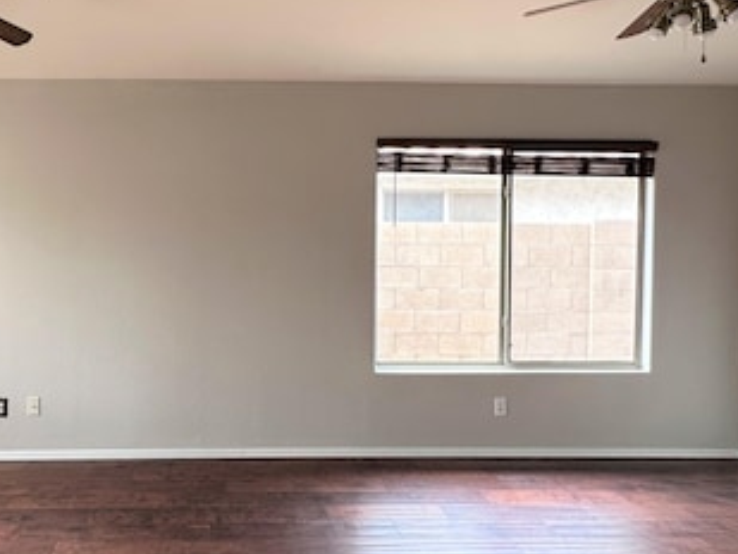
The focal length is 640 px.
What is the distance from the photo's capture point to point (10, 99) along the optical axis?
3751 mm

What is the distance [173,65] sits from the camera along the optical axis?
12.6 feet

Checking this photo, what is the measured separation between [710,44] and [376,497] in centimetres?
330

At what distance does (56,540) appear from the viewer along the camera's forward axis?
294cm

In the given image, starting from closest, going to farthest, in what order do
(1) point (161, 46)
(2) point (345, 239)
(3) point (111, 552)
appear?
(3) point (111, 552) → (1) point (161, 46) → (2) point (345, 239)

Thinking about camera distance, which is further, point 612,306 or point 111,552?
point 612,306

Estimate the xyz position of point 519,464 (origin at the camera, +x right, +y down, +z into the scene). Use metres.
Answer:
(0.91, 1.22, 4.59)

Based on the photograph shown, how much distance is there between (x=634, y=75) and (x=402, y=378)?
2.48 m

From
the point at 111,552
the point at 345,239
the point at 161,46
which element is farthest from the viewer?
the point at 345,239

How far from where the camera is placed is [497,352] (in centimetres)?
478

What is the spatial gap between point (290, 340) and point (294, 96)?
1624mm

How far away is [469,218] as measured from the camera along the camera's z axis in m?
4.66

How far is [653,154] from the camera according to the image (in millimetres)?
4823

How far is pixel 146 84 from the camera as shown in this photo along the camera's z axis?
3974 mm

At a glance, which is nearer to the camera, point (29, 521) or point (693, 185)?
point (29, 521)

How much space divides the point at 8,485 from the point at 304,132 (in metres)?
2.88

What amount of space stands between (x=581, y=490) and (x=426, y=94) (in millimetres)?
2627

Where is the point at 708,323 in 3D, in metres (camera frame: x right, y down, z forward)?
(2.20, 0.30, 4.98)

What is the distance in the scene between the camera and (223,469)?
4.06 meters

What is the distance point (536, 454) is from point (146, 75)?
11.9 ft

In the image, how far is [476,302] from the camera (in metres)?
4.72

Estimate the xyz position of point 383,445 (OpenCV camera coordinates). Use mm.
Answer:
(46, 1123, 4489)

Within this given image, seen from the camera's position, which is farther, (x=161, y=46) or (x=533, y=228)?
(x=533, y=228)
